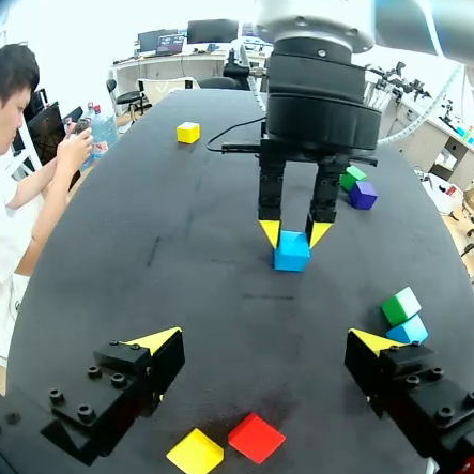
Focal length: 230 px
1. How far is the purple cube seen at column 362, row 196 from me, looking through this camera in inches? Roughly is fine. Write numbers in words.
Twelve inches.
2. For my depth test, please say which of the blue cube seen at column 292, row 253 and the yellow cube seen at column 187, row 132 is the farther object.
The yellow cube.
3. how wide is the blue cube seen at column 292, row 253, more than 0.6 inches?
Yes.
